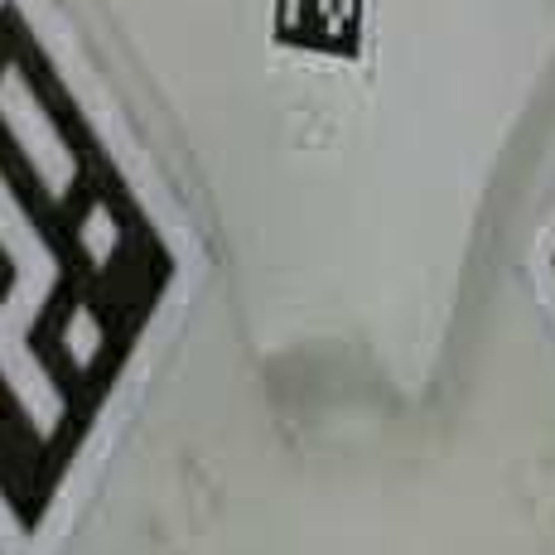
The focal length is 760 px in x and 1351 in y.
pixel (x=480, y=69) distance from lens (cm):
18
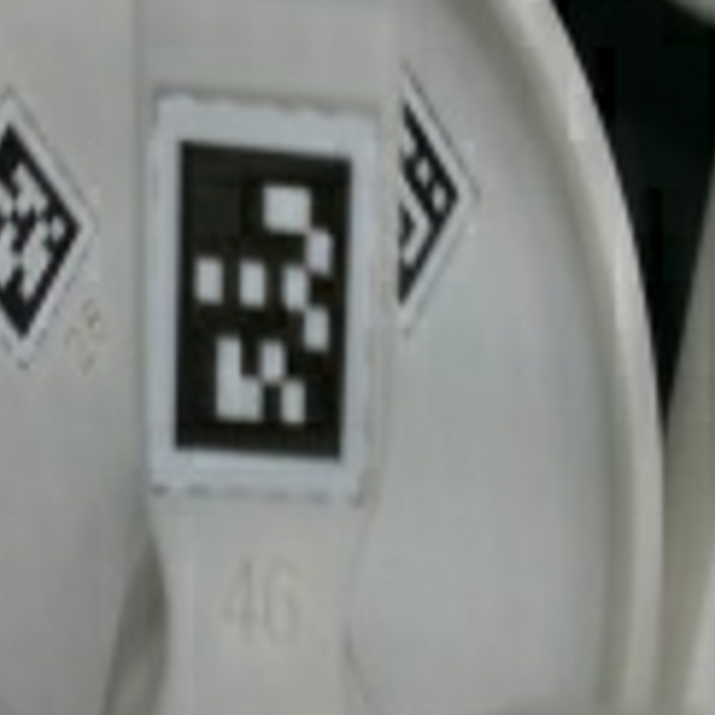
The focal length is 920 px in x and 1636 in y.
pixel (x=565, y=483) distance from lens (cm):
23
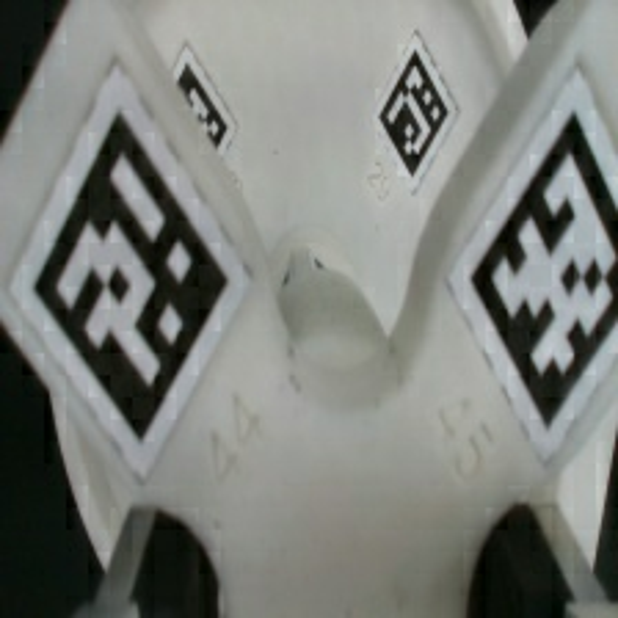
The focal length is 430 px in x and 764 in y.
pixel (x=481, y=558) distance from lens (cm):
7
